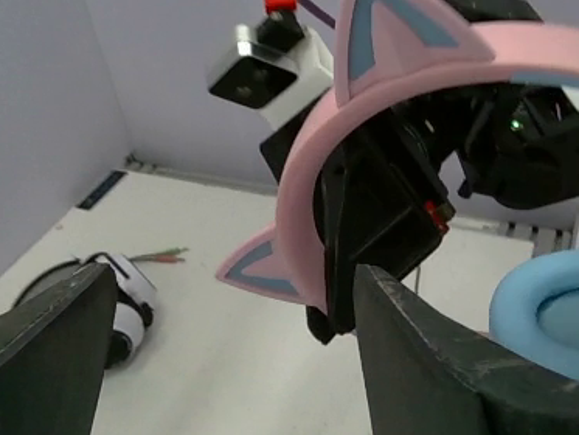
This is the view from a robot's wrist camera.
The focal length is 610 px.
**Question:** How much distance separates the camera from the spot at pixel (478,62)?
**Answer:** 7.7 in.

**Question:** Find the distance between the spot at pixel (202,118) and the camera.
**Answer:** 39.5 in.

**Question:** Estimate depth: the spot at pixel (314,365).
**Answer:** 27.3 in.

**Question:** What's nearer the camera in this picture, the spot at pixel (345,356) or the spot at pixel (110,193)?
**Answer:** The spot at pixel (345,356).

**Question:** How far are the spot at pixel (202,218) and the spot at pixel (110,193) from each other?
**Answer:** 7.5 in.

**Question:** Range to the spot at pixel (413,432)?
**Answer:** 3.8 in.

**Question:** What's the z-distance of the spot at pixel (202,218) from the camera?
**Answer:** 36.5 in.

